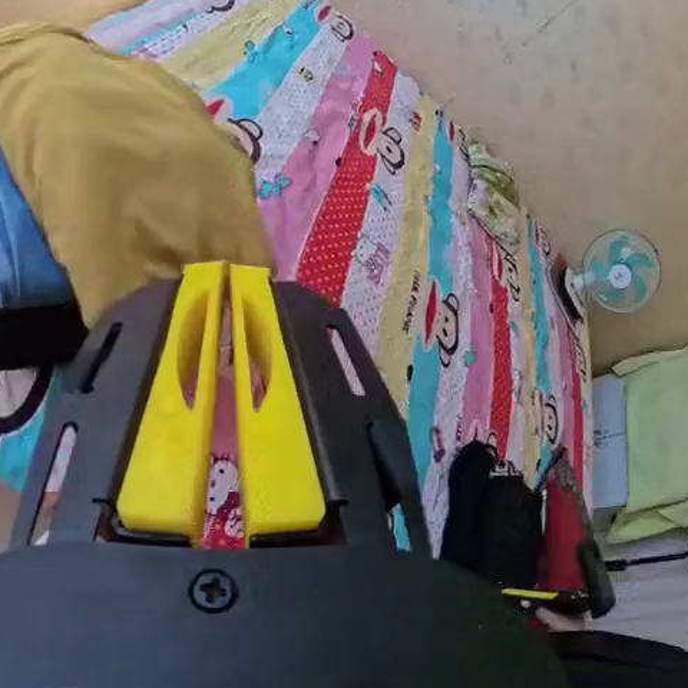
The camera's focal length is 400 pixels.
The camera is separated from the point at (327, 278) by 30.6 inches.
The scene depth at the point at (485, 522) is 33.5 inches.
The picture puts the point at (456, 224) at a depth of 48.1 inches.
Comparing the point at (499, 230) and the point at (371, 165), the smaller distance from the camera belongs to the point at (371, 165).
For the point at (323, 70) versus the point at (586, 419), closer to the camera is the point at (323, 70).
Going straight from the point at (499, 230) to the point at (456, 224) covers 10.4 inches.
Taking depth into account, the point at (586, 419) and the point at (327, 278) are 53.9 inches apart.
